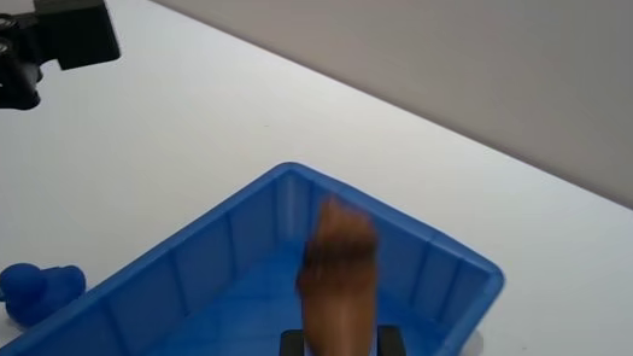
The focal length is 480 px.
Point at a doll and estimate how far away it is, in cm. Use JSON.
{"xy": [340, 296], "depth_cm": 16.3}
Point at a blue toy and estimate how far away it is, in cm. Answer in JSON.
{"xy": [34, 290], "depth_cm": 31.1}
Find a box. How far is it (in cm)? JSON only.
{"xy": [474, 272], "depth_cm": 29.5}
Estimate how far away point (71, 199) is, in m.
0.430
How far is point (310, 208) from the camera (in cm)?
36.4
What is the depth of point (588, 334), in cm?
34.2
